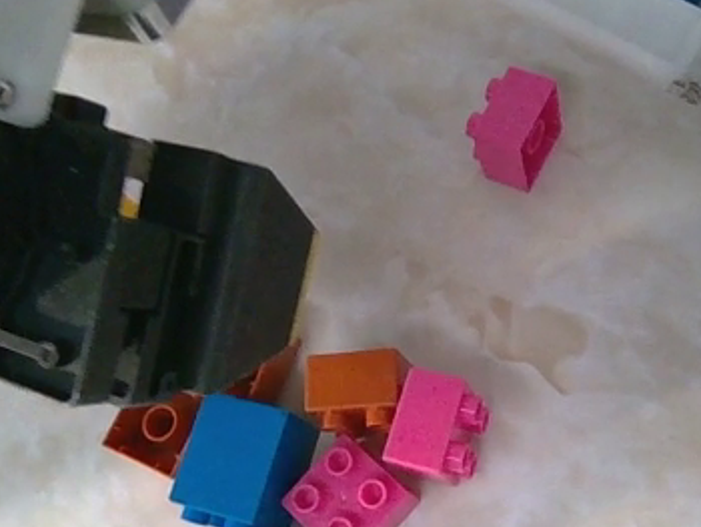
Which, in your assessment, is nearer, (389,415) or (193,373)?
(193,373)

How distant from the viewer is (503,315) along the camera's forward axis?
0.938 feet

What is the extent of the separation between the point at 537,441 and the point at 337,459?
0.226 feet

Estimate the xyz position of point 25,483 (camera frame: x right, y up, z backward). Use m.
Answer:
(-0.125, -0.086, -0.317)

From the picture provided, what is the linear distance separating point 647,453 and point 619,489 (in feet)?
0.05

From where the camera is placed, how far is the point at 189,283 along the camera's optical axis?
0.639 ft

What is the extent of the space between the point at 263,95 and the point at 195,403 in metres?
0.14

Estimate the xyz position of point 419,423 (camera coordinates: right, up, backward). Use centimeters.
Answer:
(2.2, -5.1, -24.7)

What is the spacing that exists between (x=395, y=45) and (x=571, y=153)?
0.10 m

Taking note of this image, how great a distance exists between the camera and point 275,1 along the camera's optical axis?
0.38 metres

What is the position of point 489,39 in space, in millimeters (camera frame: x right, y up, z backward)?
(59, 94, -337)

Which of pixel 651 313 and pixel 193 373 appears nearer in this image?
pixel 193 373

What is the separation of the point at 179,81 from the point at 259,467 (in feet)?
0.64

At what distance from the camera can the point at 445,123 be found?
1.071 feet

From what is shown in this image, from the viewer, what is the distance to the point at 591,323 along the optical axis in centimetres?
27.4

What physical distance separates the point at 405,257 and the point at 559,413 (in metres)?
0.09

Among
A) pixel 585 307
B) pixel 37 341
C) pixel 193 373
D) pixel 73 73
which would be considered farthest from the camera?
pixel 73 73

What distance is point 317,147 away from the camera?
1.116ft

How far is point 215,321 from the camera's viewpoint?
19.8cm

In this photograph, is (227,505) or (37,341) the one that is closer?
(37,341)

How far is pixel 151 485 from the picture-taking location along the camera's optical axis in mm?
301

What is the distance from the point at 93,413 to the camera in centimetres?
32.0

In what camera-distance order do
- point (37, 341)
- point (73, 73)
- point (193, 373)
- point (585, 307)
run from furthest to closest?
point (73, 73), point (585, 307), point (193, 373), point (37, 341)
